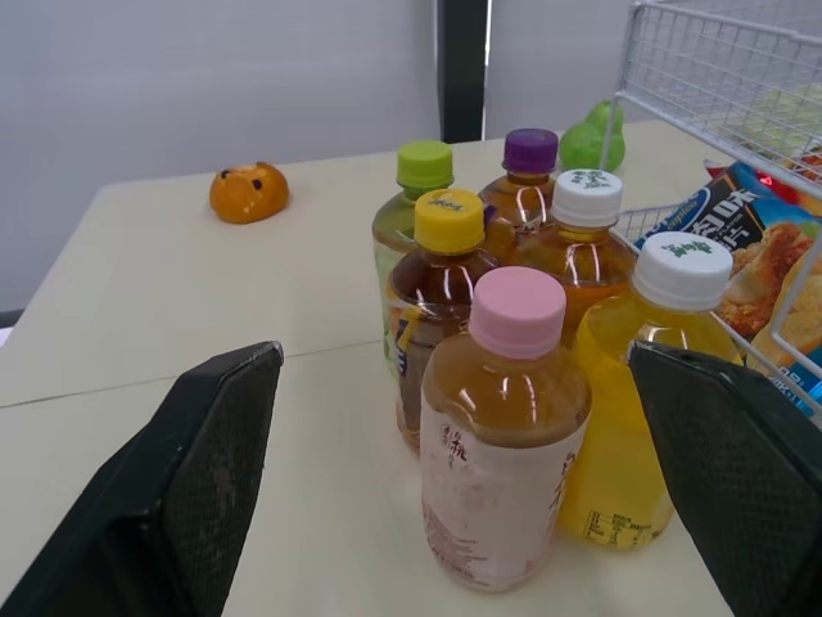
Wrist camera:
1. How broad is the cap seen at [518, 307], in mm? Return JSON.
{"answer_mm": 29}
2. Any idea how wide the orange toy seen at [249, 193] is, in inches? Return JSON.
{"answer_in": 3.3}
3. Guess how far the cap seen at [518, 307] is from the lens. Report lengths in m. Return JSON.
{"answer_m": 0.157}
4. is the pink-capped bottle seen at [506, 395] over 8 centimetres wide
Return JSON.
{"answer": false}
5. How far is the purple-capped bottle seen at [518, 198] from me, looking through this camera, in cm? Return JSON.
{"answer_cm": 28.9}
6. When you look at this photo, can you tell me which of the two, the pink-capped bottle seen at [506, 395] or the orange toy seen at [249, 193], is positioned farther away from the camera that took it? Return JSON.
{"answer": "orange toy"}
